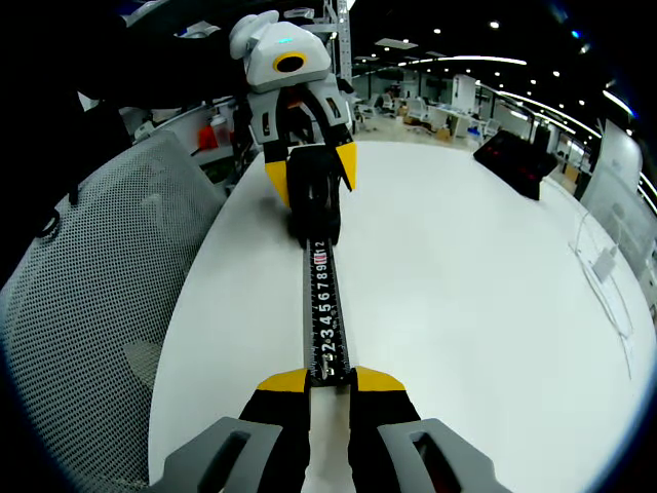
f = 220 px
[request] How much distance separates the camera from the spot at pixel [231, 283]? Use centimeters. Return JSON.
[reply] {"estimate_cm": 18.2}
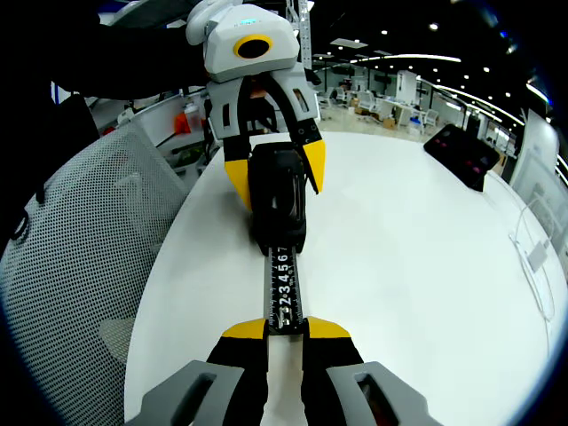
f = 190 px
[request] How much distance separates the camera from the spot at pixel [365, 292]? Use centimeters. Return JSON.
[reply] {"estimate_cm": 14.0}
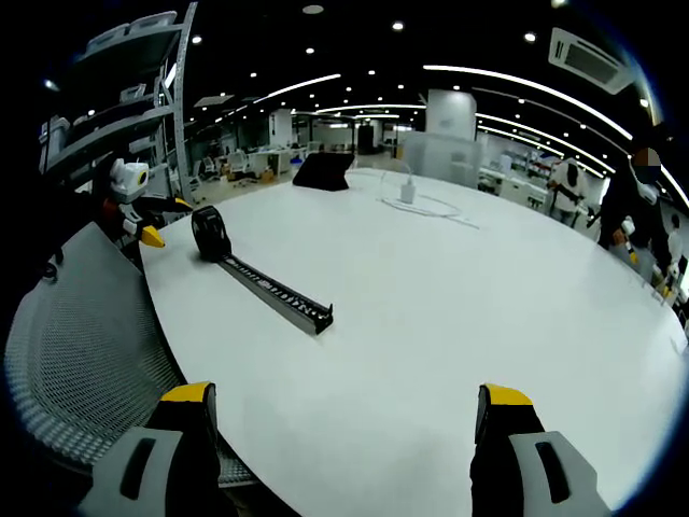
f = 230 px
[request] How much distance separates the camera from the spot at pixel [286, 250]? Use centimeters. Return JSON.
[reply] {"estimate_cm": 35.4}
